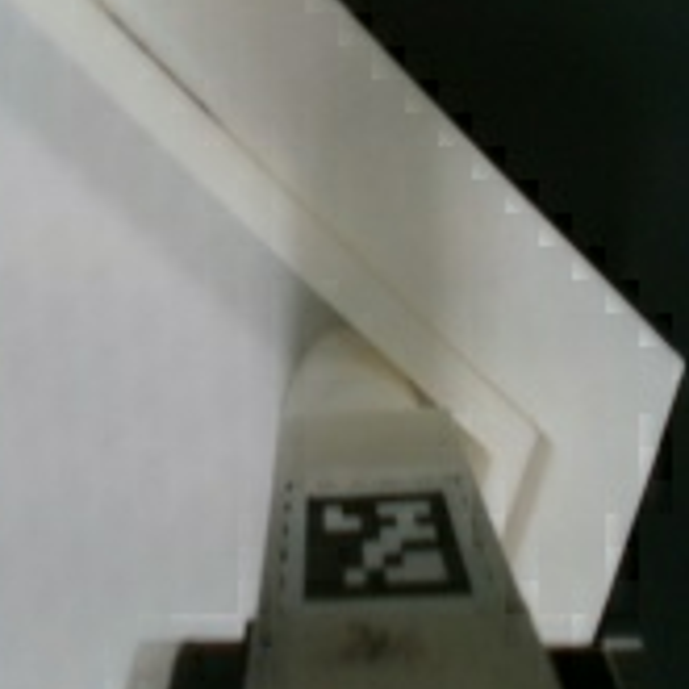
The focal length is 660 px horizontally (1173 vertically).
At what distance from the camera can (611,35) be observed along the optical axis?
0.148 meters

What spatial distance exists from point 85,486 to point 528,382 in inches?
3.83

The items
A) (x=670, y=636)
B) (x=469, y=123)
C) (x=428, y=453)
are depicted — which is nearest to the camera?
(x=428, y=453)

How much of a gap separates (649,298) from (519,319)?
0.049 meters

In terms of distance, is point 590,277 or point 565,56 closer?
point 590,277

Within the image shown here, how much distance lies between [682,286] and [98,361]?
5.33 inches

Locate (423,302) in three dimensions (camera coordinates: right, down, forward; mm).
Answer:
(15, -4, 124)

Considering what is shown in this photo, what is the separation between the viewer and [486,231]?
0.404ft

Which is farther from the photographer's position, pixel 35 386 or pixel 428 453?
pixel 35 386

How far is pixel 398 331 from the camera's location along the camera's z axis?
0.408ft

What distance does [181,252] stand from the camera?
14.4 cm

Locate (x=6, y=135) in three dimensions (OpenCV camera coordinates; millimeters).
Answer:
(-70, -24, 138)

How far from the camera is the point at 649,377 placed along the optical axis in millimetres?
130

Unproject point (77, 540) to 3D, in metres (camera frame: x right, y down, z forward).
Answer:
(-0.061, 0.025, 0.151)

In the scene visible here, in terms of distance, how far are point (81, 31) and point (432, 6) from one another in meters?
0.072

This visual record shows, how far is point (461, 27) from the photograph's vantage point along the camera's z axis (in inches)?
5.69

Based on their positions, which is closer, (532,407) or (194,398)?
(532,407)

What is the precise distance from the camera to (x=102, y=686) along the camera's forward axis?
0.156 meters

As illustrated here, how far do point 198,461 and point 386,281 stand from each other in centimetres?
5.4

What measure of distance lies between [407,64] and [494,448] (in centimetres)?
5.1

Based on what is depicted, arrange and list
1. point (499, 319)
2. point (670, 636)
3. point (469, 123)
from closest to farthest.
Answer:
point (499, 319), point (469, 123), point (670, 636)

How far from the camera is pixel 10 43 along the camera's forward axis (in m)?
0.135

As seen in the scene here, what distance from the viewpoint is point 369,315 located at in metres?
0.124
